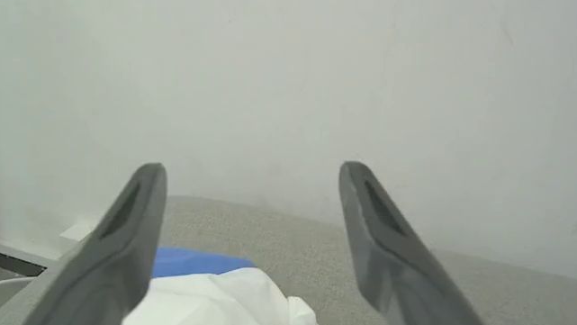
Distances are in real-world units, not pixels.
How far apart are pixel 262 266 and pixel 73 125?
49.1 centimetres

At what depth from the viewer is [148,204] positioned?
91 millimetres

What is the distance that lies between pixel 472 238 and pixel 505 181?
0.311ft

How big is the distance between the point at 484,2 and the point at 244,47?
30.8 centimetres

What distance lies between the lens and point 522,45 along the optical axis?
1.688 ft

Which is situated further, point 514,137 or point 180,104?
point 180,104

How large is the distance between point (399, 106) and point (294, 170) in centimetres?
17.9

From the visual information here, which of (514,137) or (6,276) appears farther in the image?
(6,276)

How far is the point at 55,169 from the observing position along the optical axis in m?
0.802

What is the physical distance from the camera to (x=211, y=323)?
28.6 cm

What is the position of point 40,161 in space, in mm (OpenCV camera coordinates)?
(-456, -1, 803)

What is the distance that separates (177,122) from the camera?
68.7cm

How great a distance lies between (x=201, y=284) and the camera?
32.7 cm

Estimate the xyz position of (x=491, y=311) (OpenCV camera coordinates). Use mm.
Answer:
(175, 128, 405)

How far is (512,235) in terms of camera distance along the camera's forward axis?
2.019 feet

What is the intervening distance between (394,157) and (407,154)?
0.056ft

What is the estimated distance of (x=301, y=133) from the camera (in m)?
0.637

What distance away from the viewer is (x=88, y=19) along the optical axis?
657 mm

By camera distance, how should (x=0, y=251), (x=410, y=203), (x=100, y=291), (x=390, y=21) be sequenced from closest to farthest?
(x=100, y=291)
(x=390, y=21)
(x=410, y=203)
(x=0, y=251)

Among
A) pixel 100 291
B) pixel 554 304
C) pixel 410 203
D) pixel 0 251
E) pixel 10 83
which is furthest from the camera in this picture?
pixel 0 251

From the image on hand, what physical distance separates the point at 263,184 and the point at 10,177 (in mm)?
526

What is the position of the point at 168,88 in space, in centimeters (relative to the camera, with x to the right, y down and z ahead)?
(-18.4, -11.3, 66.7)

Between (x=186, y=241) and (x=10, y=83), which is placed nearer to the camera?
(x=186, y=241)
